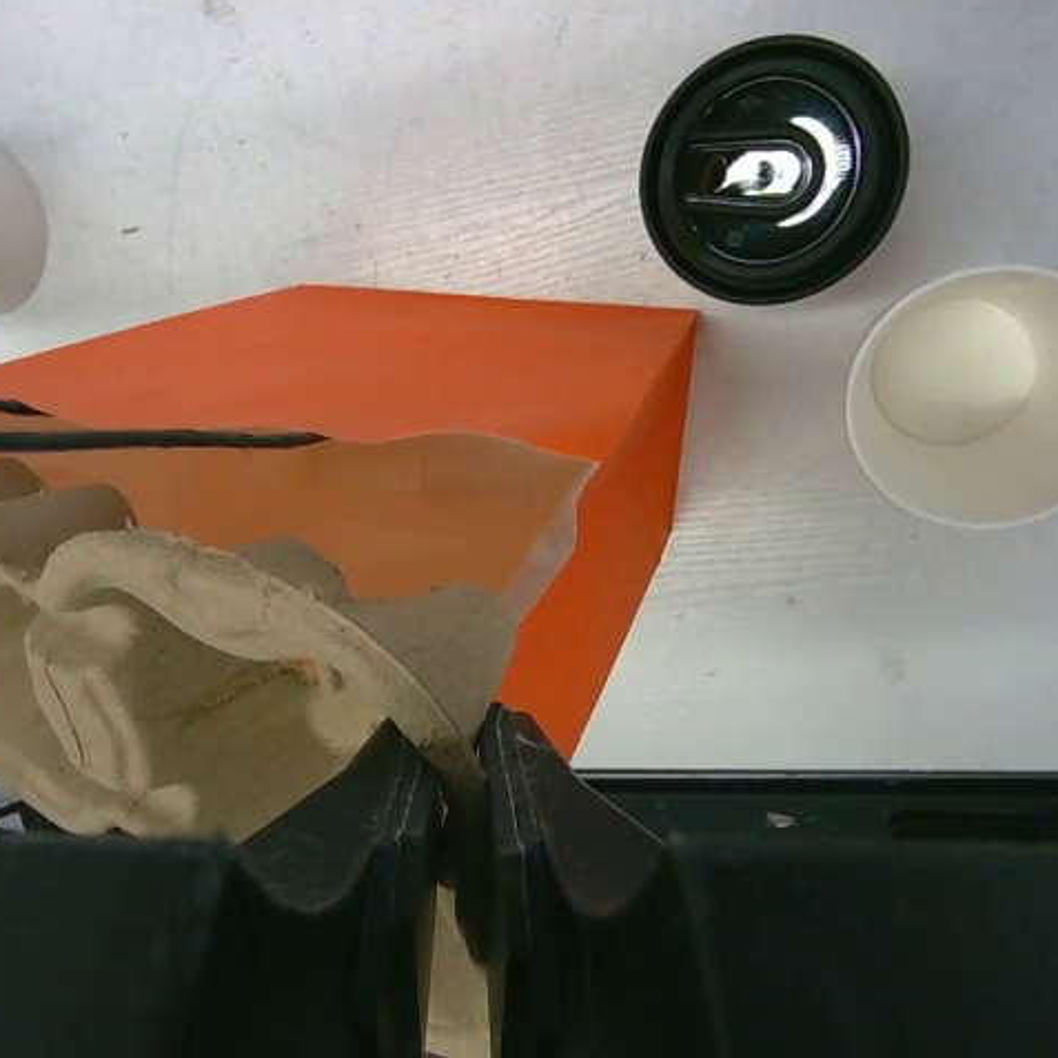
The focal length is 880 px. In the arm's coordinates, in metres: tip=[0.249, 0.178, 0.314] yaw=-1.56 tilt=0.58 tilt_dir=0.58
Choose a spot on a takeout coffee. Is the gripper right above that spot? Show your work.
Takeout coffee: at (775, 167)
Spot straight below the gripper: (665, 337)
Offset right in the picture ~ 0.042 m
Offset up in the picture ~ 0.076 m
Picture right, in the arm's axes = (cos(yaw), sin(yaw)) = (cos(-1.56), sin(-1.56)) = (0.011, -1.000)
Picture up, in the arm's axes = (-sin(yaw), cos(yaw)) = (1.000, 0.011)
Move = offset right * picture right + offset up * picture up = 0.042 * (0.011, -1.000) + 0.076 * (1.000, 0.011) = (0.076, -0.041) m
New position = tip + move = (0.249, 0.178) + (0.076, -0.041) = (0.325, 0.137) m
Length of the move = sqrt(0.076**2 + (-0.041)**2) = 0.086 m
Lined up (within 0.02 m)? 0.086 >= 0.02, so no
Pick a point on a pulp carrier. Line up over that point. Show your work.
Pulp carrier: at (176, 662)
Spot straight below the gripper: (665, 337)
Offset right in the picture ~ -0.050 m
Offset up in the picture ~ -0.012 m
Picture right, in the arm's axes = (cos(yaw), sin(yaw)) = (cos(-1.56), sin(-1.56)) = (0.011, -1.000)
Picture up, in the arm's axes = (-sin(yaw), cos(yaw)) = (1.000, 0.011)
Move = offset right * picture right + offset up * picture up = -0.050 * (0.011, -1.000) + (-0.012) * (1.000, 0.011) = (-0.013, 0.050) m
New position = tip + move = (0.249, 0.178) + (-0.013, 0.050) = (0.236, 0.228) m
Length of the move = sqrt((-0.013)**2 + 0.050**2) = 0.052 m
Lined up to begin with (within 0.02 m)? 0.052 >= 0.02, so no
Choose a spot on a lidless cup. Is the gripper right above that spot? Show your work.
Lidless cup: at (994, 393)
Spot straight below the gripper: (665, 337)
Offset right in the picture ~ 0.139 m
Offset up in the picture ~ -0.011 m
Picture right, in the arm's axes = (cos(yaw), sin(yaw)) = (cos(-1.56), sin(-1.56)) = (0.011, -1.000)
Picture up, in the arm's axes = (-sin(yaw), cos(yaw)) = (1.000, 0.011)
Move = offset right * picture right + offset up * picture up = 0.139 * (0.011, -1.000) + (-0.011) * (1.000, 0.011) = (-0.009, -0.139) m
New position = tip + move = (0.249, 0.178) + (-0.009, -0.139) = (0.240, 0.039) m
Length of the move = sqrt((-0.009)**2 + (-0.139)**2) = 0.139 m
Lined up (within 0.02 m)? 0.139 >= 0.02, so no
